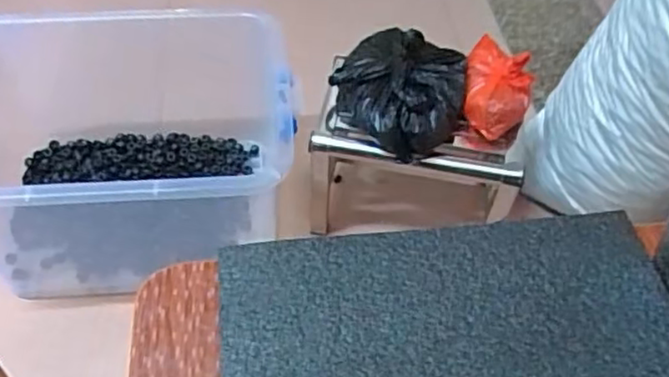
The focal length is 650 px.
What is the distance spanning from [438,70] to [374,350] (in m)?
0.631

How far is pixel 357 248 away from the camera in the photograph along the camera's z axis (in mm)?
378

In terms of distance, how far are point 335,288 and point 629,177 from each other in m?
0.651

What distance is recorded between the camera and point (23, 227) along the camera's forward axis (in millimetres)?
956

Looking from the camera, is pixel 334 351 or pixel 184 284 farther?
pixel 184 284

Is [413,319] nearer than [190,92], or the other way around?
[413,319]

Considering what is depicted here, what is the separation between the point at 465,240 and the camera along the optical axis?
386mm

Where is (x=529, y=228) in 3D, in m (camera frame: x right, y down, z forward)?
(0.118, 0.025, 0.394)

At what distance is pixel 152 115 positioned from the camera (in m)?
1.185

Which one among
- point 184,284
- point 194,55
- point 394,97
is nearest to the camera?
point 184,284

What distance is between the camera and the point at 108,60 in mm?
1091

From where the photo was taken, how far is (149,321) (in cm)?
35.5

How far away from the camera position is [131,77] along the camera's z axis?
3.664 feet

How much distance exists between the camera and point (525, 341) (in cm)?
34.7

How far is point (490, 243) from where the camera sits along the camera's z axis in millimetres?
386

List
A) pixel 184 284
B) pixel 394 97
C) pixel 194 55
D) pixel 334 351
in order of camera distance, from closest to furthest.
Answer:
pixel 334 351, pixel 184 284, pixel 394 97, pixel 194 55

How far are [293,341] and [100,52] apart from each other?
88.3 cm

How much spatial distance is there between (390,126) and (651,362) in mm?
544

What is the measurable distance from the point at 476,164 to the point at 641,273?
51.9 cm

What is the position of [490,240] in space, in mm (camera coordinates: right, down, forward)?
(93, 31, 387)

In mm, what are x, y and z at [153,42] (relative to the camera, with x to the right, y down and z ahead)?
(-290, -232, 1039)

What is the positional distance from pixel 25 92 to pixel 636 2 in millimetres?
994

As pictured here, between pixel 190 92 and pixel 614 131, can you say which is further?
pixel 190 92
